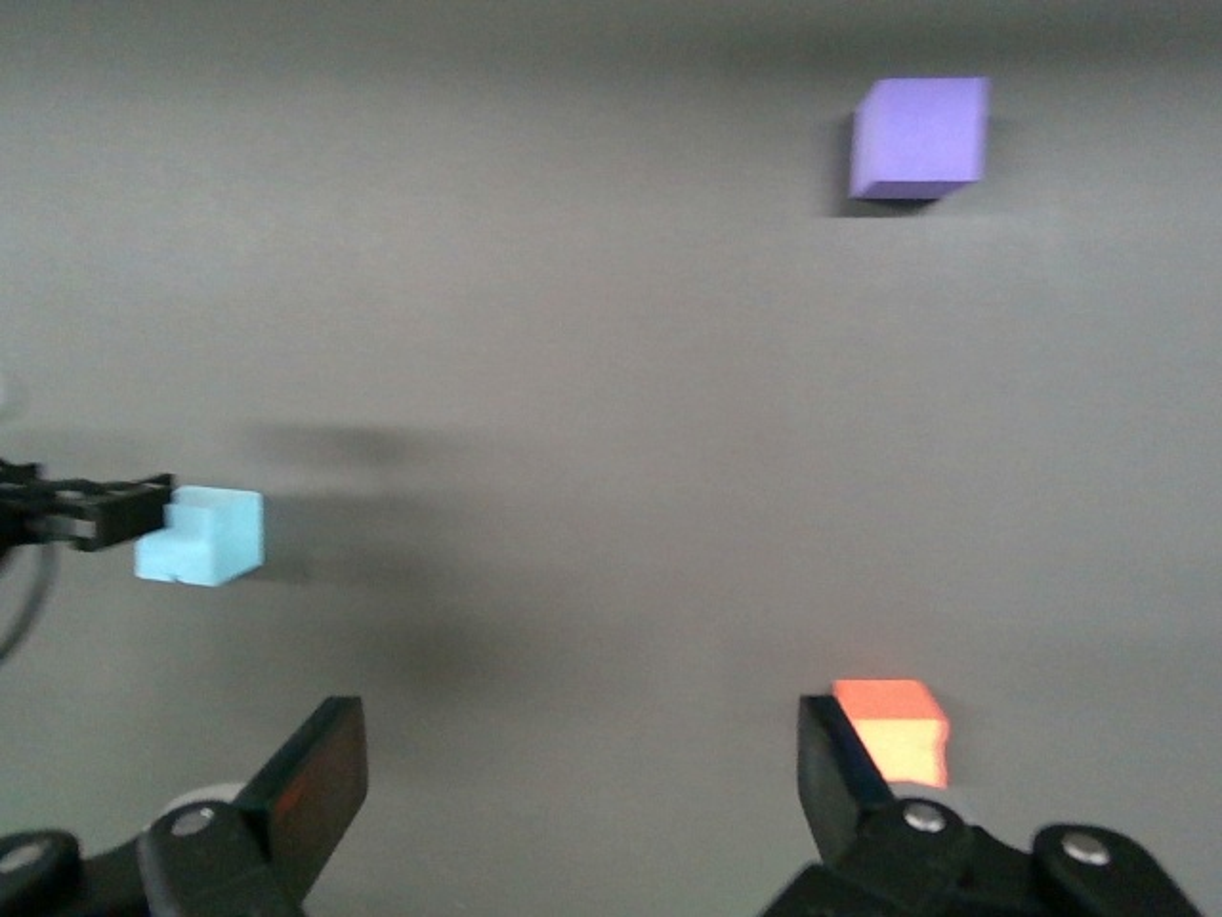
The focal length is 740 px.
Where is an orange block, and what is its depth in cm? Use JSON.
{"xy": [898, 717], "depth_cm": 51.0}
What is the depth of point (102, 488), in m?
0.460
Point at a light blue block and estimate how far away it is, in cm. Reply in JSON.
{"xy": [210, 543], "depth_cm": 53.6}
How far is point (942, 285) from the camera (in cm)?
51.6
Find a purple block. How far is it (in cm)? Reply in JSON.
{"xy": [919, 132], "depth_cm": 45.0}
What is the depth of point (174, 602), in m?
0.608
